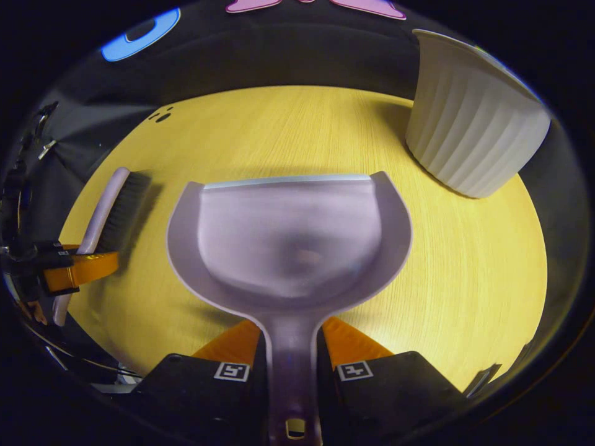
[request] Tell me which of the square marker seen at (354, 370) and pixel (295, 249) sits nearer to the lens. Return JSON.
[reply] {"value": "square marker seen at (354, 370)"}
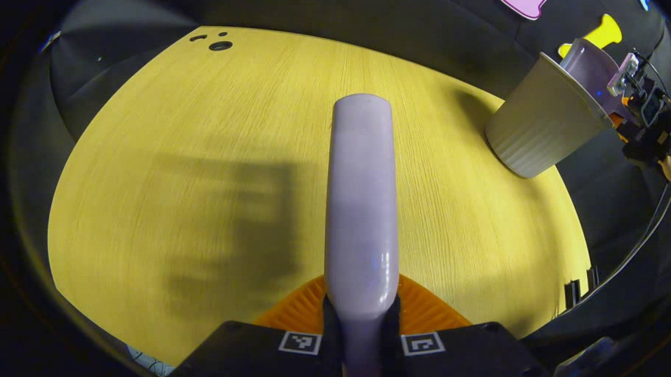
[request] Tell me which of pixel (158, 129) and pixel (301, 72) sits nearer to the lens. Return JSON.
[reply] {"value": "pixel (158, 129)"}
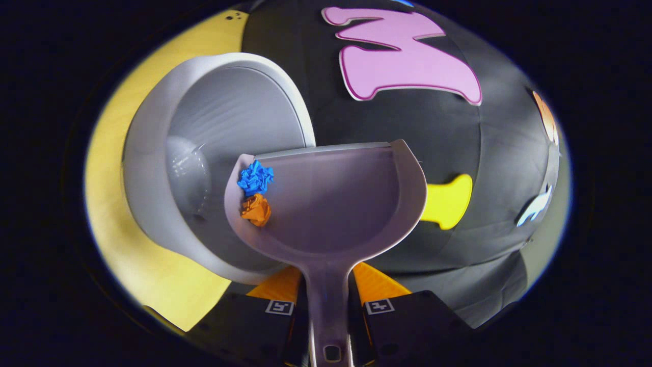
[request] Tell me which of pixel (435, 152) and the pale lilac dustpan seen at (331, 204) sits nearer to the lens. Return JSON.
[reply] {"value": "pale lilac dustpan seen at (331, 204)"}
